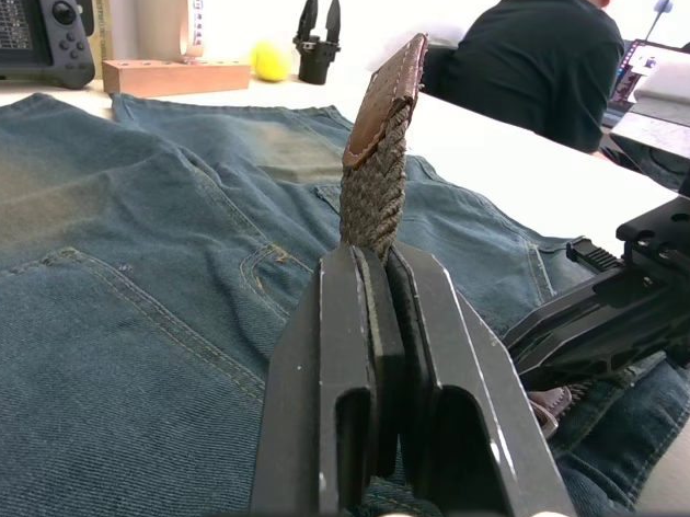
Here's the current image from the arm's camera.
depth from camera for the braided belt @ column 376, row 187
~9.7 cm
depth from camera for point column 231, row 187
~31.6 cm
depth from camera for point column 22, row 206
~25.3 cm
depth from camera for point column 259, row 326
~20.9 cm
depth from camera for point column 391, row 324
~6.6 cm
